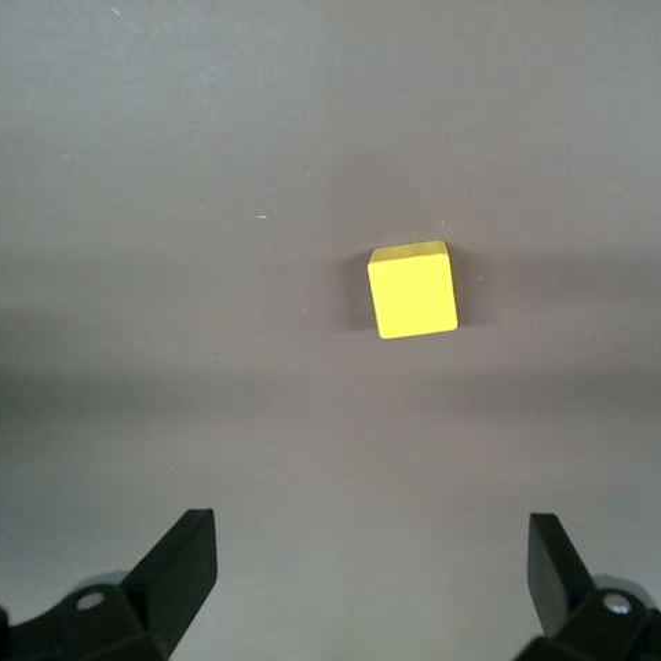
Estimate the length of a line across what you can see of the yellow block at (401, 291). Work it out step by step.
Real span ≈ 4.8 cm
Endpoints: (373, 295), (452, 284)
Apparent span = √((452 − 373)² + (295 − 284)²) = 80 px
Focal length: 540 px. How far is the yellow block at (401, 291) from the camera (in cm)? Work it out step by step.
Distance from the camera = focal length × real span / apparent span = 540 × 4.8 / 80 = 32.4 cm
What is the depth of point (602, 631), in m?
0.10
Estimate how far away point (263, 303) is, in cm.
37.8
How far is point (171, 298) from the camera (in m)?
0.38
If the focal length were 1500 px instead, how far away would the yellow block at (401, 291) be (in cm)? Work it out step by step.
Distance from the camera = focal length × real span / apparent span = 1500 × 4.8 / 80 = 90.0 cm
